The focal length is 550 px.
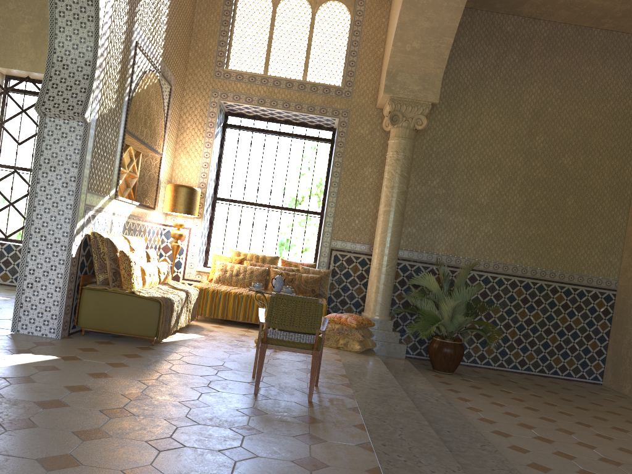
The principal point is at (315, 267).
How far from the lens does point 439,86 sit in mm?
11729

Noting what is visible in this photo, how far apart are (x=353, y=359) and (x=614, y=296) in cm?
737

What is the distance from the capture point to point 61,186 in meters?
7.74

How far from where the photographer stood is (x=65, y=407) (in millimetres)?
4986

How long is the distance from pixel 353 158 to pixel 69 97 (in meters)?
6.76

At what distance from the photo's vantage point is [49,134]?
7724 mm

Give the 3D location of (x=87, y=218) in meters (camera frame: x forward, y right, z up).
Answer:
(8.24, -3.44, 0.74)

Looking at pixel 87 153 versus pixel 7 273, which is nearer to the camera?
pixel 87 153

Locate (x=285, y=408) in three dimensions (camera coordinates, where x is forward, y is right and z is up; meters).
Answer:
(5.97, -0.33, -1.54)

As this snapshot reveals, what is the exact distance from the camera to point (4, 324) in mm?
8291

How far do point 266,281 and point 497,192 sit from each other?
5.84 m

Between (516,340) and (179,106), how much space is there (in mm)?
9619

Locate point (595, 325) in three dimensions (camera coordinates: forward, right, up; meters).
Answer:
(13.06, 6.69, -1.39)

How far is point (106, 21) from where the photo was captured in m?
7.87

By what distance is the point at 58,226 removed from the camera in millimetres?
7756

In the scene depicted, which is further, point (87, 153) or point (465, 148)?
point (465, 148)

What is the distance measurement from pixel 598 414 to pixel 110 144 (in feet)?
31.4

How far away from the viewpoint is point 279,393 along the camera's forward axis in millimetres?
6583

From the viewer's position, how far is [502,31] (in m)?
12.8

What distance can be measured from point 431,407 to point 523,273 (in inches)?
255

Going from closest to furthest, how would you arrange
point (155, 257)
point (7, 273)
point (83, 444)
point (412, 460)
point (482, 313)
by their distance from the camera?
point (83, 444) → point (412, 460) → point (155, 257) → point (482, 313) → point (7, 273)

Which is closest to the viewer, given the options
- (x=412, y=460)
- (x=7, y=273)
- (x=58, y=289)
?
(x=412, y=460)

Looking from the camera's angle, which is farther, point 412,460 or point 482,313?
point 482,313
